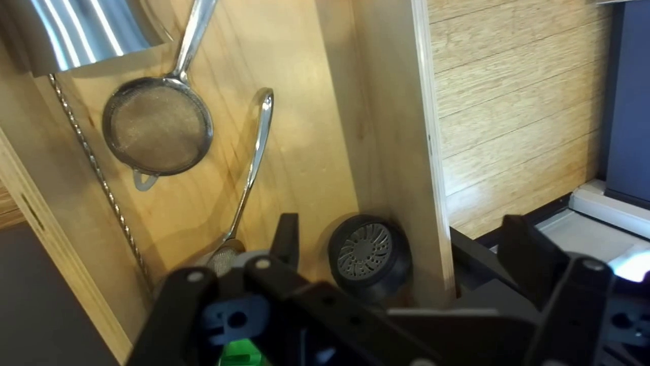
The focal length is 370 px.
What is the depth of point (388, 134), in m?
0.341
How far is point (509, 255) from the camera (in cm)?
15.1
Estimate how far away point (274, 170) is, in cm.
33.8
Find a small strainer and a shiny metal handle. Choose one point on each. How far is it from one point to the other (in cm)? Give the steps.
Small strainer: pixel (156, 121), depth ≈ 28.6 cm
Shiny metal handle: pixel (267, 92), depth ≈ 31.1 cm
Gap in the image plane ≈ 8.6 cm
Depth gap = 31.1 - 28.6 = 2.5 cm
Total distance = √(gap in the image plane² + depth gap²) = √(8.6² + 2.5²) = 9.0 cm
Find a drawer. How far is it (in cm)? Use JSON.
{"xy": [337, 52], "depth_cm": 32.5}
